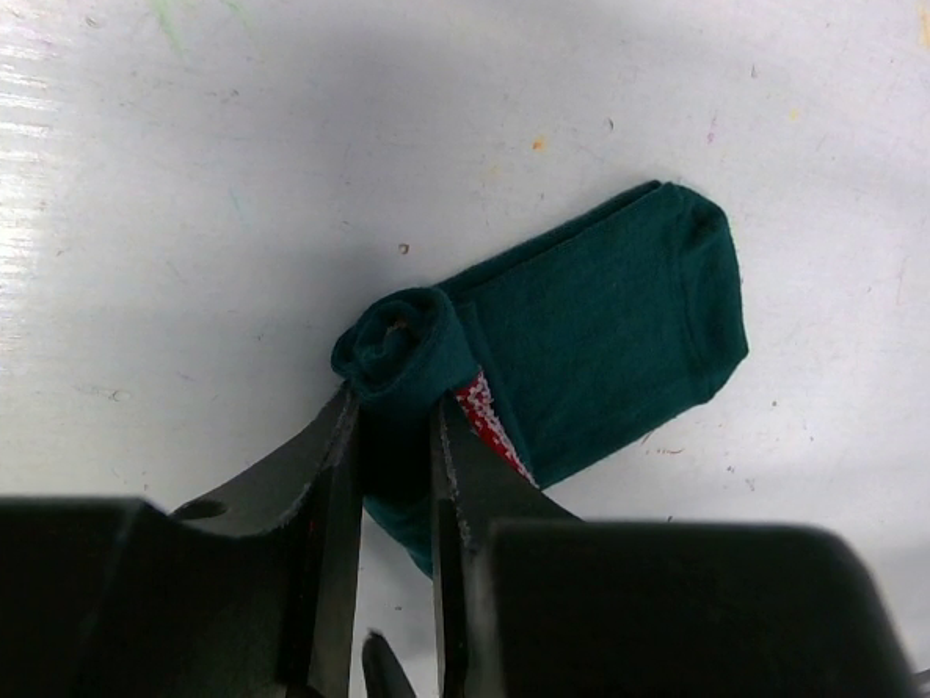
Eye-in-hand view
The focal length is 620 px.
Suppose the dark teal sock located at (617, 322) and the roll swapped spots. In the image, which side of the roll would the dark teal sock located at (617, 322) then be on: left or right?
Left.
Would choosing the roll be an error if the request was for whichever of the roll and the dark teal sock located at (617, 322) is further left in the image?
No.
